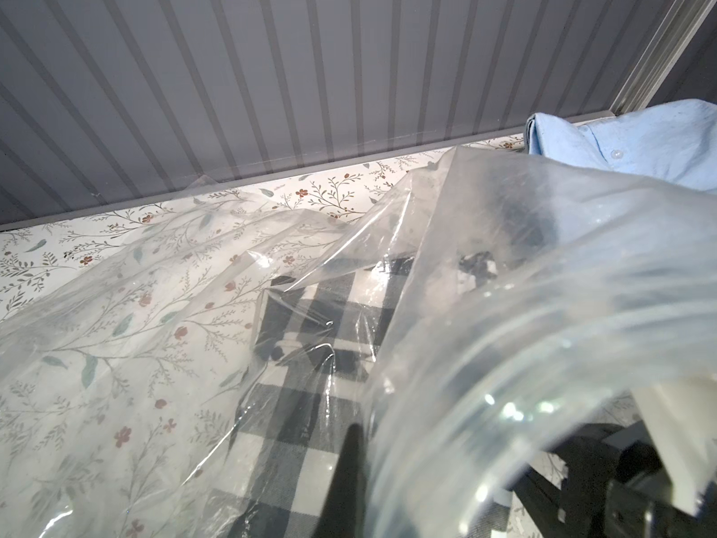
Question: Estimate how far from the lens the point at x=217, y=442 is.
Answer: Roughly 29.3 centimetres from the viewpoint.

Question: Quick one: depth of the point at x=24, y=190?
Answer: The point at x=24, y=190 sits about 45.7 centimetres away.

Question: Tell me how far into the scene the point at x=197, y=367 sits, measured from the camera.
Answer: It's 33.4 centimetres away.

